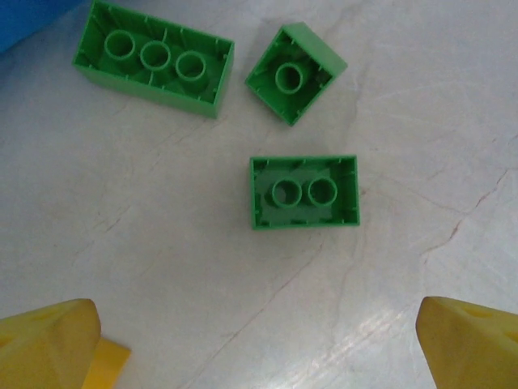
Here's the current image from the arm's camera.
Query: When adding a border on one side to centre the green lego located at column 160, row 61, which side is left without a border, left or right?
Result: right
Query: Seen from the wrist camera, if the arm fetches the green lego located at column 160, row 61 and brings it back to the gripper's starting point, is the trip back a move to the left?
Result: no
